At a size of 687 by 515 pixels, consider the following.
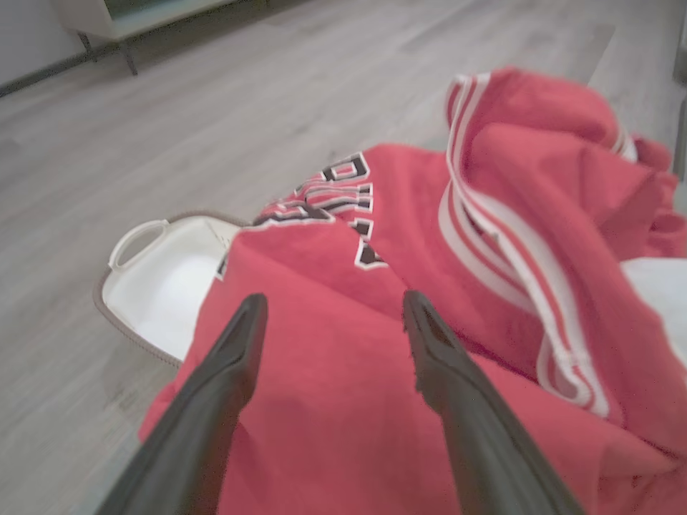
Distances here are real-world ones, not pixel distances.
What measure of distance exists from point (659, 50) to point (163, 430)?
2.193m

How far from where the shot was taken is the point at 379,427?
0.108m

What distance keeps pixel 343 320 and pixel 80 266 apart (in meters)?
0.827

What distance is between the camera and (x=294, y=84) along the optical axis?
1.292m

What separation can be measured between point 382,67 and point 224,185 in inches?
33.74

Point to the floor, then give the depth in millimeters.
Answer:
(18,178), 943 millimeters

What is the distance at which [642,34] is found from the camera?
1622 mm

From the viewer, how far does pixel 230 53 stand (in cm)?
151.5

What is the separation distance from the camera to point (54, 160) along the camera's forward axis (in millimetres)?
998

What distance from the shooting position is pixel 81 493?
0.453m

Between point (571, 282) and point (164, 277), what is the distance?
0.586 metres

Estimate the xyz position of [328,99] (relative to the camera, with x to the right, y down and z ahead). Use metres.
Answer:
(-0.053, -0.535, 1.203)

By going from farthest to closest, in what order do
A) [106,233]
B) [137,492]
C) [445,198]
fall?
[106,233], [445,198], [137,492]

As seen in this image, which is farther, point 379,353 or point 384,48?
point 384,48

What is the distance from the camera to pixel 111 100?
1249mm

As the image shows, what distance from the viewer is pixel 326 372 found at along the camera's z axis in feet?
0.394

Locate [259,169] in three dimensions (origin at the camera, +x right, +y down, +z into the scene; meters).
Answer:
(-0.227, -0.238, 0.947)

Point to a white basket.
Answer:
(162, 293)

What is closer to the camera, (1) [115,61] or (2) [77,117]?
(2) [77,117]
